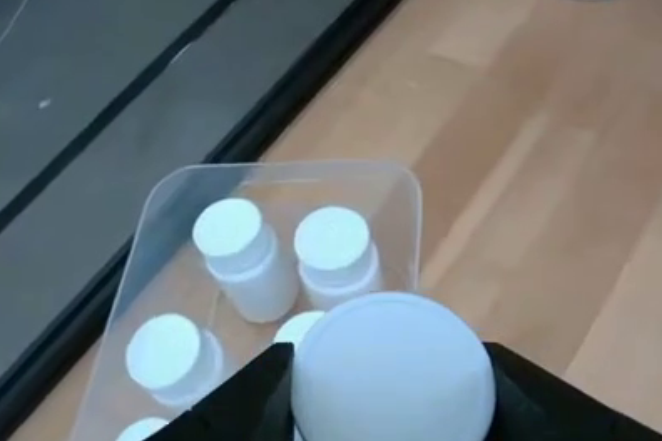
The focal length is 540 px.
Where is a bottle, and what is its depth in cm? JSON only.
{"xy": [236, 239], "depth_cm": 25.8}
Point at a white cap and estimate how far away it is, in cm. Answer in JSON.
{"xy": [392, 361], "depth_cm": 9.2}
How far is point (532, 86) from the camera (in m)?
0.369
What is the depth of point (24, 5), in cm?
207.5
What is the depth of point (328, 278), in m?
0.248
